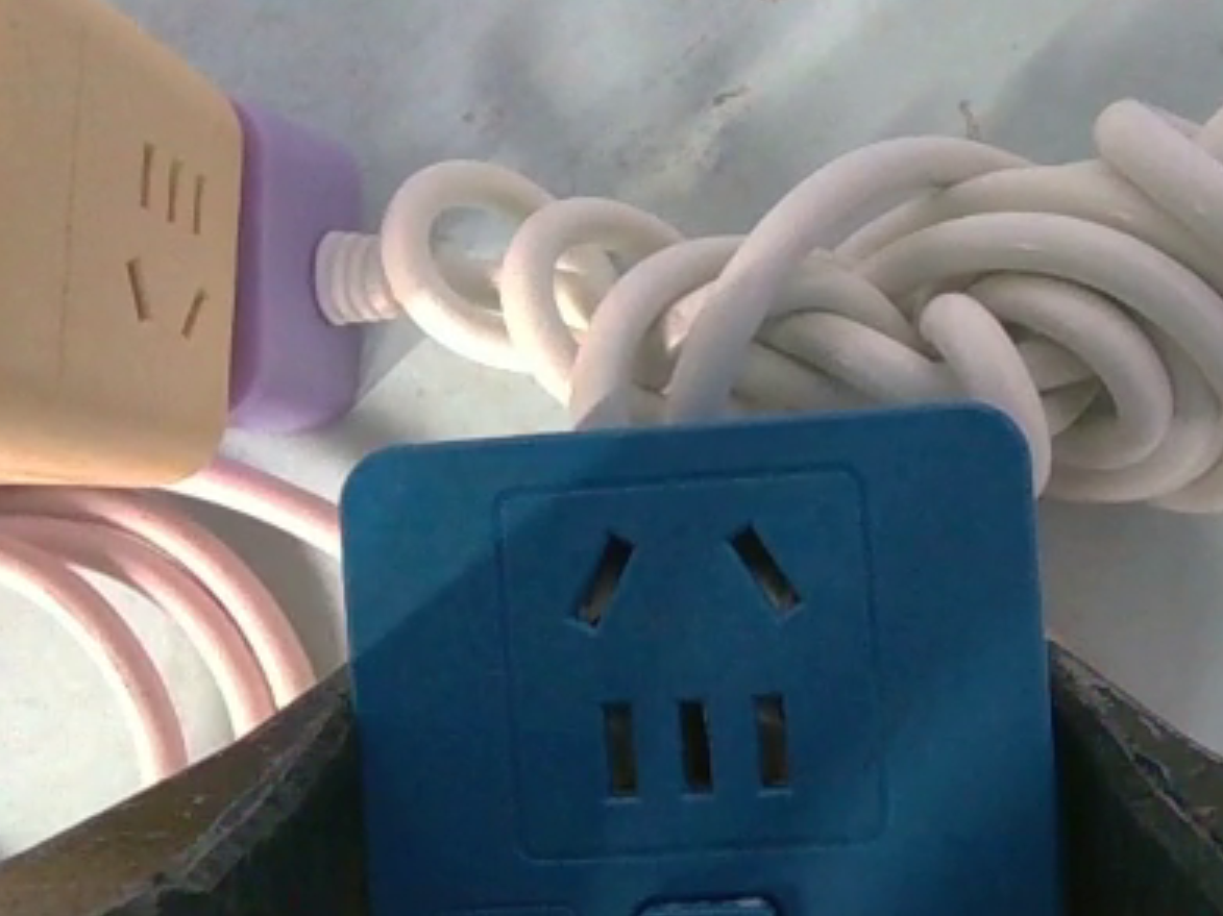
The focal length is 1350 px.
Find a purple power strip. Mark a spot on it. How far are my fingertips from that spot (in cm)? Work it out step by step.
Where the fingertips would meet: at (717, 674), depth ≈ 14.9 cm
Purple power strip: at (301, 182), depth ≈ 19.9 cm
Forward = object depth − fingertip depth = 19.9 − 14.9 = 5.0 cm
Right of the fingertips ≈ -6.2 cm
Down from the fingertips ≈ -6.7 cm
Straight-line distance = √(forward² + right² + down²) = √(5.0² + (-6.2)² + (-6.7)²) = 10.4 cm
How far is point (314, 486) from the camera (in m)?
0.220
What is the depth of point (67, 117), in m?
0.143
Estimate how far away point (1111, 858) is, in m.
0.104
